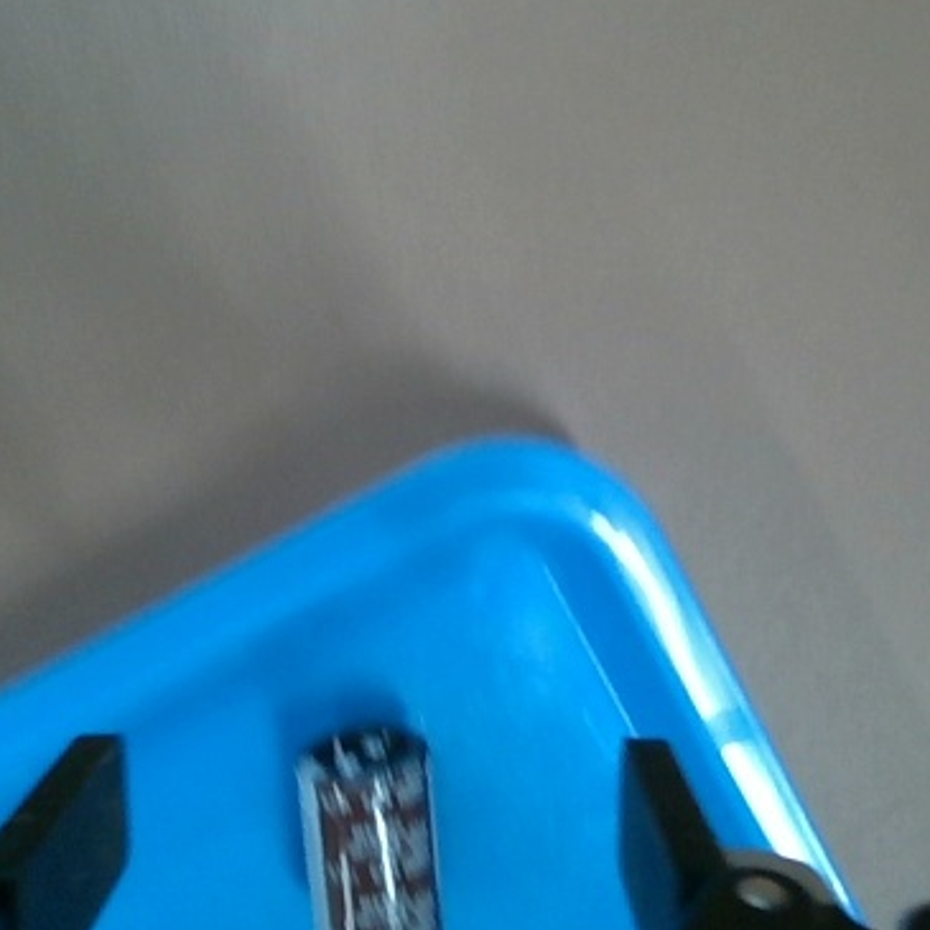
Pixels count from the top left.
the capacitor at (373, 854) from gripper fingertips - 0.055m
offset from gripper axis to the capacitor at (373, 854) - left 0.003m and down 0.032m
